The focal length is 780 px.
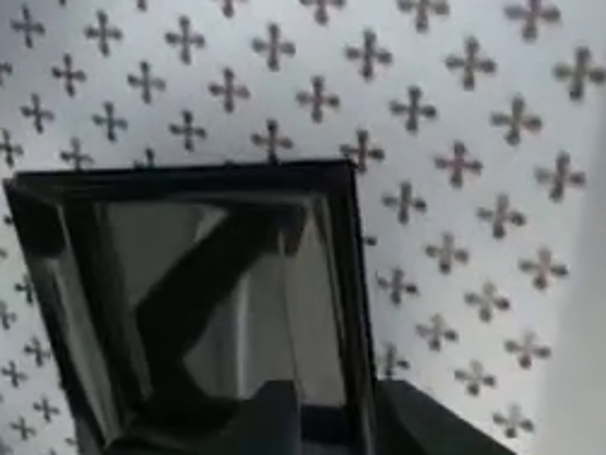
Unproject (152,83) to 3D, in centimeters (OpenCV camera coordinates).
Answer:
(-2.7, -2.6, 14.2)

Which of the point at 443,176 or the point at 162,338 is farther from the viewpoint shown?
the point at 162,338

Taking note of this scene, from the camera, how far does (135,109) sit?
0.475 ft

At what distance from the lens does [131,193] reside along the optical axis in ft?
0.463

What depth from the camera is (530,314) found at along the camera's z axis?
13.5 cm

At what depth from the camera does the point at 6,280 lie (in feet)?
0.561

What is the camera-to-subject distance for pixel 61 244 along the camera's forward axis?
148 millimetres

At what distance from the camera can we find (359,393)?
0.143m

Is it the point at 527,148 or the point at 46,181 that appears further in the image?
the point at 46,181

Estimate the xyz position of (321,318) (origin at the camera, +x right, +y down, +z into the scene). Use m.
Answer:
(0.003, 0.016, 0.140)

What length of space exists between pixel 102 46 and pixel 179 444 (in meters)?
0.077

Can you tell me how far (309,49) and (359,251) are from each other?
1.38 inches

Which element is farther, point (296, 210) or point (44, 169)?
point (44, 169)

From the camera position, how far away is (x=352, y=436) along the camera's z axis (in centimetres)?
14.6

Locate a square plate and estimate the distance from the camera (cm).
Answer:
(198, 306), 14.7 cm

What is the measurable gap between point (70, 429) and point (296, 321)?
0.075m

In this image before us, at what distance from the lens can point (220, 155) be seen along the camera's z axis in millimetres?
143
